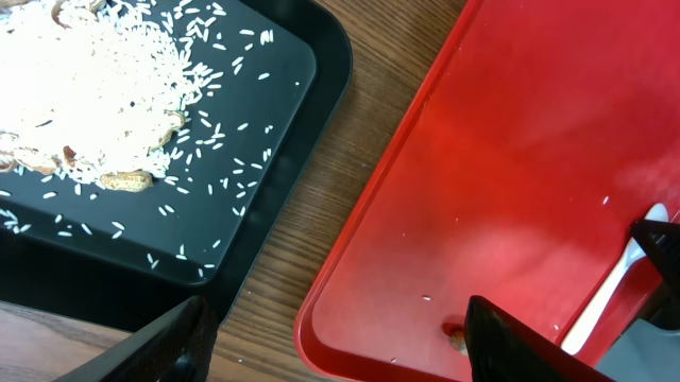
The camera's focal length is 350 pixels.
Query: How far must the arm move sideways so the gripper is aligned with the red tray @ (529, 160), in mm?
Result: 138mm right
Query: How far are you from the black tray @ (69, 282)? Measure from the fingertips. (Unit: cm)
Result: 16.7cm
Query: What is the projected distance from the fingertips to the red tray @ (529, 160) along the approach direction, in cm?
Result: 16.4cm
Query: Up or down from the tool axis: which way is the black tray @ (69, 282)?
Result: down
